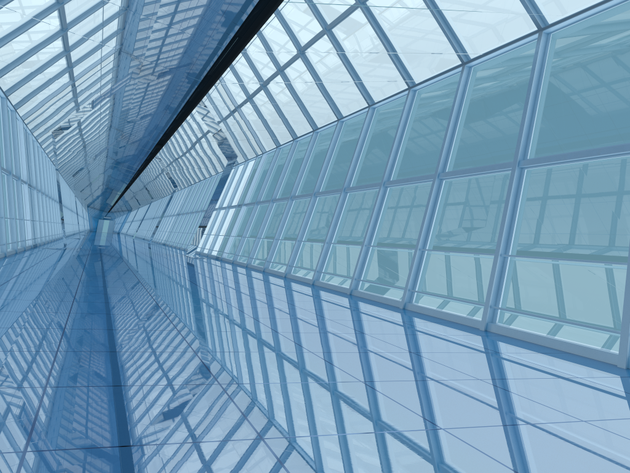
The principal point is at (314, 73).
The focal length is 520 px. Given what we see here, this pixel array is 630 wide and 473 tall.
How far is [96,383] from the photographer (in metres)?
3.13

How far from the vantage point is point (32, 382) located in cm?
305

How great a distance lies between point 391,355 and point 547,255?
46413mm

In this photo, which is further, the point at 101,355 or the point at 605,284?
the point at 605,284

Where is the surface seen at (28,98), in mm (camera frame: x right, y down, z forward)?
(-8447, 732, 15363)

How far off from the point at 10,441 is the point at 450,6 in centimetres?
612

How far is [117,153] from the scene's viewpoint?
21120 mm

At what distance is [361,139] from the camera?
44.2 feet

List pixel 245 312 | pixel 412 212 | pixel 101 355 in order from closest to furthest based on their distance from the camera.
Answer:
pixel 101 355 < pixel 245 312 < pixel 412 212

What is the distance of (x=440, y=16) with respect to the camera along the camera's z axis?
7276 mm

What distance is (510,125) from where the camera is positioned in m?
47.6

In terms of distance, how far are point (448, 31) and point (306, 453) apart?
647cm

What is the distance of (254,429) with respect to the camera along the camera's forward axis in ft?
8.45

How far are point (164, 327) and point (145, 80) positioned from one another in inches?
243

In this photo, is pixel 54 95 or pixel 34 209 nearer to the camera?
pixel 54 95

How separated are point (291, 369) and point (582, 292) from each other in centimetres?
5020

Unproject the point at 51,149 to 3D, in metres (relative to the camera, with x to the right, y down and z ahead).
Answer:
(-10.20, 2.91, 20.15)

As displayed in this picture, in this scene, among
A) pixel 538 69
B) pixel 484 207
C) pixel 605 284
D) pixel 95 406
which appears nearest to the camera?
pixel 95 406

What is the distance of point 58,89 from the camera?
520 inches

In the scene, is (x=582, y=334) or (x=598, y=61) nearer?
(x=582, y=334)

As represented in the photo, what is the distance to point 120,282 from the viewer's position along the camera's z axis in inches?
356

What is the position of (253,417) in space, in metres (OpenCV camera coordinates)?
(-0.33, 1.81, 2.74)

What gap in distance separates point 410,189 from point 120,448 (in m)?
38.0
